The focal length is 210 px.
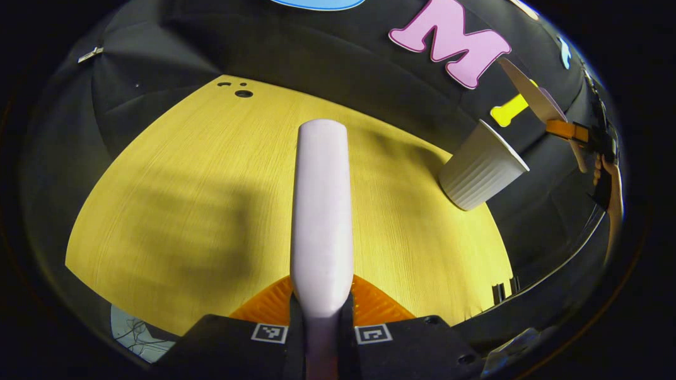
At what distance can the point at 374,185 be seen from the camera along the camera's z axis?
0.44 metres

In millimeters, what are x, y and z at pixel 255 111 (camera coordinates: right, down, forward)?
(-207, -228, 445)

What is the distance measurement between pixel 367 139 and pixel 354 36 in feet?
1.16

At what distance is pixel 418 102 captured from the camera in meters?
0.60

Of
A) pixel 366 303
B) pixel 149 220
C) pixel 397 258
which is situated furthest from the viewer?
pixel 397 258

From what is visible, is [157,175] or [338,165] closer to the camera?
[338,165]

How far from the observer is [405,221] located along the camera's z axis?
405 millimetres

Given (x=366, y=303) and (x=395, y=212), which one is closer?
(x=366, y=303)

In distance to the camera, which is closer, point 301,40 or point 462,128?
point 301,40

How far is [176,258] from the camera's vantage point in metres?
0.18

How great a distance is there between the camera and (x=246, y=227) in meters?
0.26

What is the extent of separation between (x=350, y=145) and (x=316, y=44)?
0.36 m

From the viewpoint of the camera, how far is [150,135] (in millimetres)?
265

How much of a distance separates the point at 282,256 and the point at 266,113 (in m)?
0.40

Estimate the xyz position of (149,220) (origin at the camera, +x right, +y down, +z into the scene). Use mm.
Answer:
(-266, 54, 190)

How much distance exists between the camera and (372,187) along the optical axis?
43.0 centimetres

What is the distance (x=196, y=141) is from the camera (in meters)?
0.31

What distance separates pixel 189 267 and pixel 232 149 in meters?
0.25

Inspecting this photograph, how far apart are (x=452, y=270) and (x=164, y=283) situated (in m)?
0.52

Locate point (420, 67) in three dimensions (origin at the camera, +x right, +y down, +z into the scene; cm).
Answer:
(26.8, -42.3, 47.9)

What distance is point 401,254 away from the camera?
34.3cm

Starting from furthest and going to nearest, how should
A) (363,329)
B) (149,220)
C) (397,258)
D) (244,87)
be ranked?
(244,87) > (397,258) > (149,220) > (363,329)

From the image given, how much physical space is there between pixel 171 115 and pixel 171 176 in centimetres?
22.3
